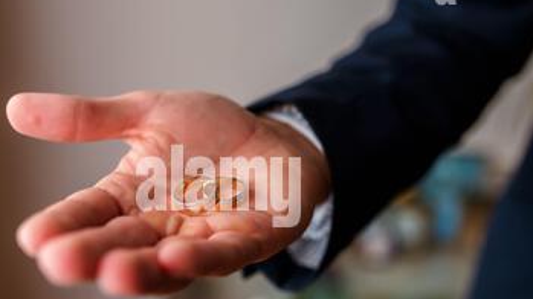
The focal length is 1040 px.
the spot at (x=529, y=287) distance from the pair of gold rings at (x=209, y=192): 26.1 centimeters.
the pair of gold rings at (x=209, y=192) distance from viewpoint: 55.0 centimeters.
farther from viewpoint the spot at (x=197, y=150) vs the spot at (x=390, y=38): The spot at (x=390, y=38).
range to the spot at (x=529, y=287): 69.2 centimeters.
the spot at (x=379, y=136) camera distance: 62.7 centimeters.
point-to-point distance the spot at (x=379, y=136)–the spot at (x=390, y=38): 7.4 centimeters.
